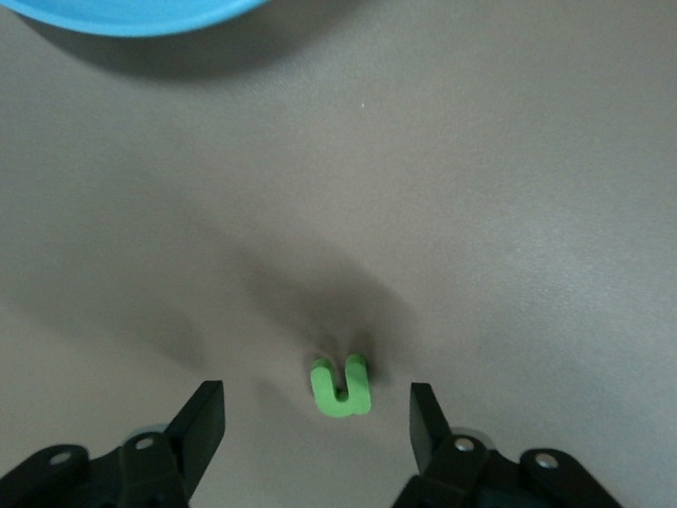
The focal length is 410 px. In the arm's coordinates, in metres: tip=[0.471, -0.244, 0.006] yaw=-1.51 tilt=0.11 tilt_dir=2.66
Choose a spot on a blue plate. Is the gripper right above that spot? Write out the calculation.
Blue plate: pixel (121, 18)
Spot straight below the gripper: (318, 402)
Offset right in the image ≈ -0.056 m
Offset up in the image ≈ 0.144 m
Image right, in the arm's axes = (cos(yaw), sin(yaw)) = (cos(-1.51), sin(-1.51)) = (0.061, -0.998)
Image up, in the arm's axes = (-sin(yaw), cos(yaw)) = (0.998, 0.061)
Move = offset right * image right + offset up * image up = -0.056 * (0.061, -0.998) + 0.144 * (0.998, 0.061) = (0.140, 0.065) m
Target = tip + move = (0.471, -0.244) + (0.140, 0.065) = (0.611, -0.179) m
Distance to move = sqrt(0.140^2 + 0.065^2) = 0.154 m
Lined up (within 0.02 m)? 0.154 >= 0.02, so no
